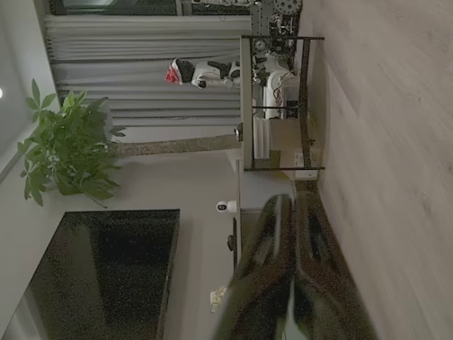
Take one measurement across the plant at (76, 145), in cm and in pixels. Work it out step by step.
Real size ≈ 77.1 cm
Endpoints: (21, 141), (114, 149)
Size in pixels = √((114 - 21)² + (149 - 141)²) = 93 px
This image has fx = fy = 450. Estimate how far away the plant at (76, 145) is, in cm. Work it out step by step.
Depth = focal length · real size / size in pixels = 450 · 77.1 / 93 = 373.1 cm
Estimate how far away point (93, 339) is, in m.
2.283
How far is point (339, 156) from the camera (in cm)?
224.8
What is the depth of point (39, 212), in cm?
326.7
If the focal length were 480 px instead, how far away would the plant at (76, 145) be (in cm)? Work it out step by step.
Depth = focal length · real size / size in pixels = 480 · 77.1 / 93 = 397.9 cm
